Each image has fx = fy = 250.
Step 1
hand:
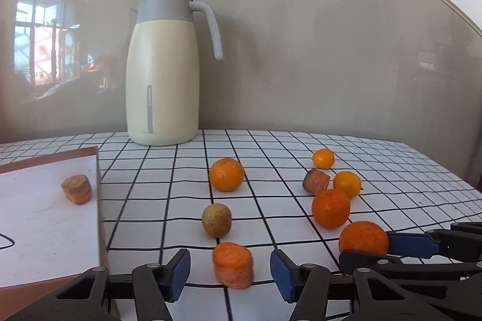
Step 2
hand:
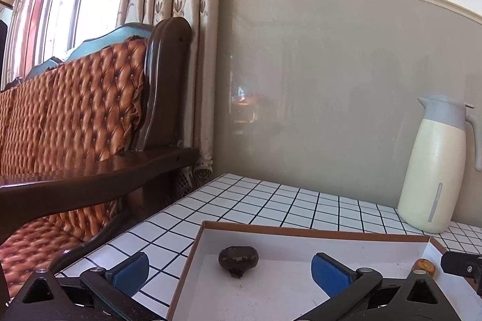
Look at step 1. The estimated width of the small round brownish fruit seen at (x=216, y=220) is 2.5 centimetres.
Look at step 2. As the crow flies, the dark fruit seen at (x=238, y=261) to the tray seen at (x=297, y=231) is 8.3 centimetres.
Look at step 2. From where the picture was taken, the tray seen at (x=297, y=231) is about 28.4 centimetres away.
